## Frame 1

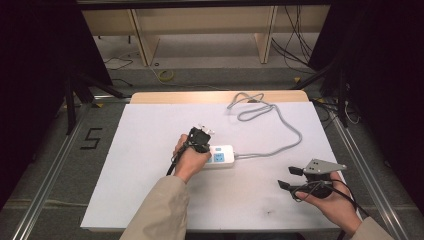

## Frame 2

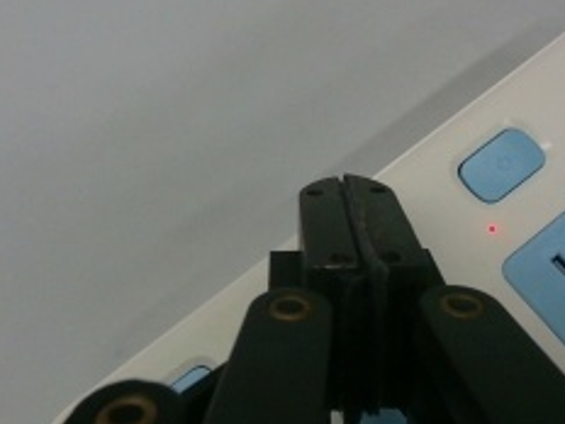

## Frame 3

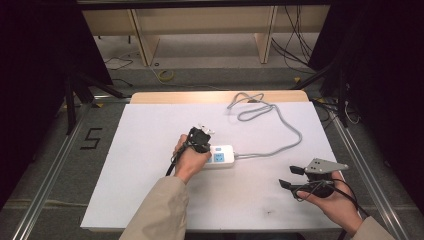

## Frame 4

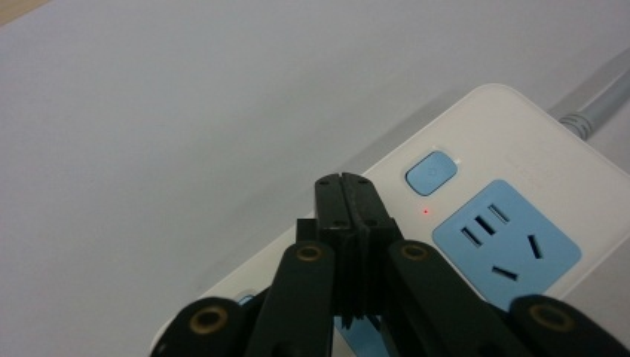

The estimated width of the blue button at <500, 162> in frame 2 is 11 millimetres.
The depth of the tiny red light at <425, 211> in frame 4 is 114 millimetres.
